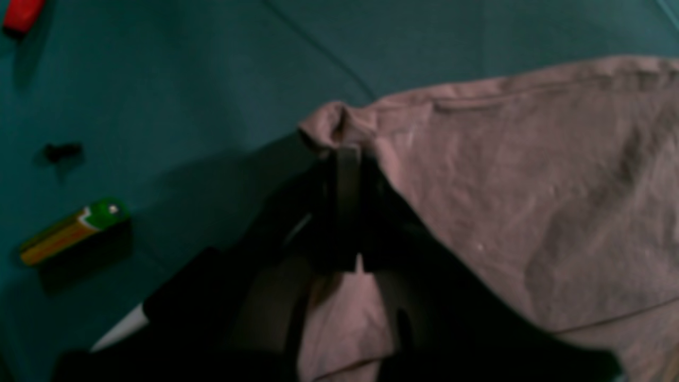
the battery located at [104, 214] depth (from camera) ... 13.8 centimeters.
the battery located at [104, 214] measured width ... 1.3 centimeters.
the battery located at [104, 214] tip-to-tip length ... 5.4 centimeters.
